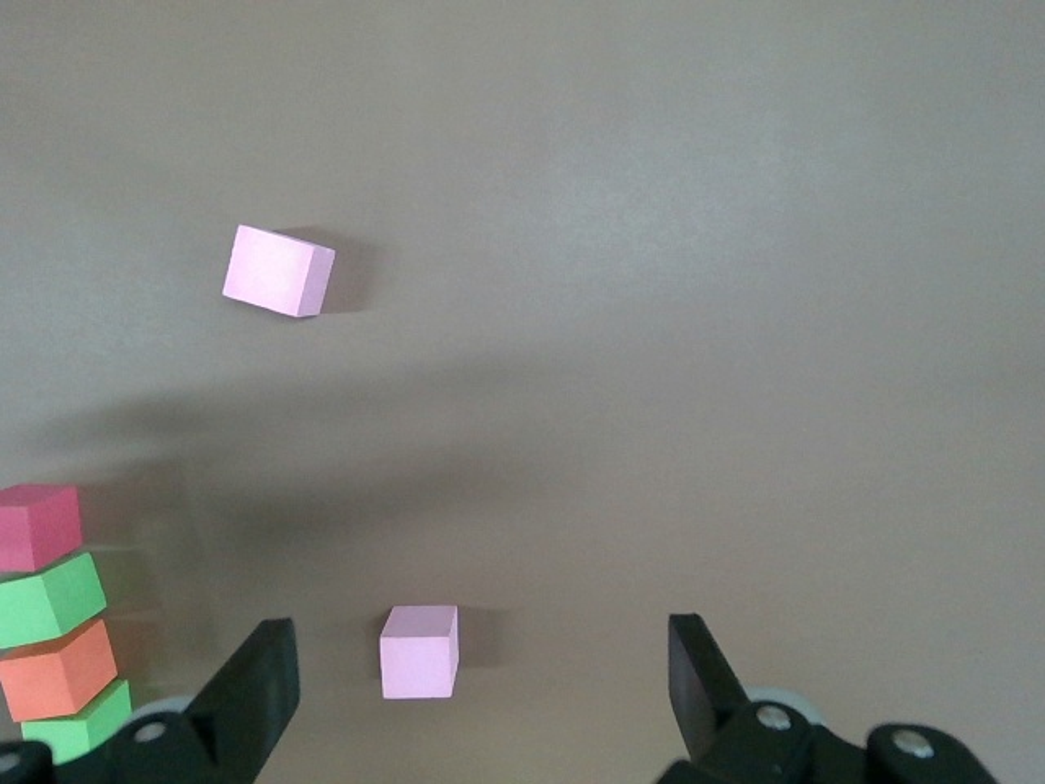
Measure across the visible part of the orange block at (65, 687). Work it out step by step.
Actual size ≈ 6.8 cm
Edges: (47, 643), (76, 713)
Size in the image = sqrt((76 - 47)^2 + (713 - 643)^2) = 76 px
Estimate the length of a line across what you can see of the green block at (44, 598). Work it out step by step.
Actual size ≈ 6.2 cm
Edges: (35, 574), (59, 638)
Size in the image = sqrt((59 - 35)^2 + (638 - 574)^2) = 68 px
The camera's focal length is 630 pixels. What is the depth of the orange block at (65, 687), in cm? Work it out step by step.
Depth = focal length * actual size / size in the image = 630 * 6.8 / 76 = 56.4 cm
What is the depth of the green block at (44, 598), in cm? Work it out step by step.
Depth = focal length * actual size / size in the image = 630 * 6.2 / 68 = 57.4 cm
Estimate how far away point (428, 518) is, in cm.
60.1
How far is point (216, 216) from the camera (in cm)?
55.8
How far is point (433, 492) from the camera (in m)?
0.596
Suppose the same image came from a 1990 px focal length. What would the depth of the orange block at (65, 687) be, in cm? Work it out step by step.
Depth = focal length * actual size / size in the image = 1990 * 6.8 / 76 = 178.1 cm
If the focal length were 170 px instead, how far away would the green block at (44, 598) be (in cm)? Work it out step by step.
Depth = focal length * actual size / size in the image = 170 * 6.2 / 68 = 15.5 cm
